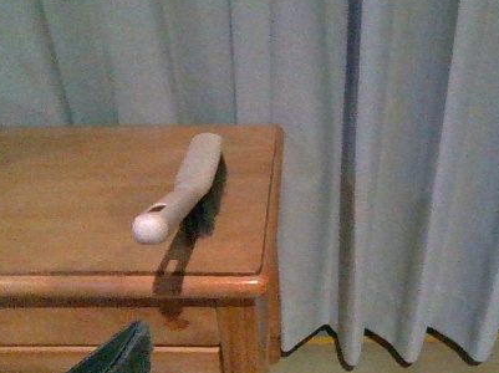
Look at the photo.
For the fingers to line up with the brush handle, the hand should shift 4.5 in left.
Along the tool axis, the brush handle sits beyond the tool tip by 9.3 in.
